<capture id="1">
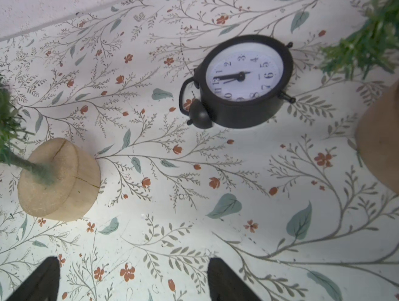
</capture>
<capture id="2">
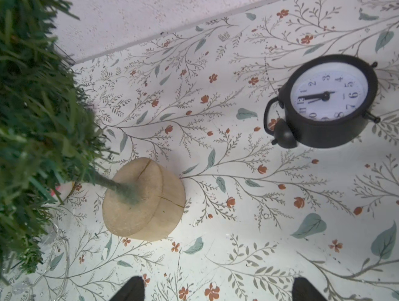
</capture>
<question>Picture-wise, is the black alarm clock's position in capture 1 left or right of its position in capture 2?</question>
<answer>left</answer>
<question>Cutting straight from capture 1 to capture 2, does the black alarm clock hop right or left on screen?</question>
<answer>right</answer>
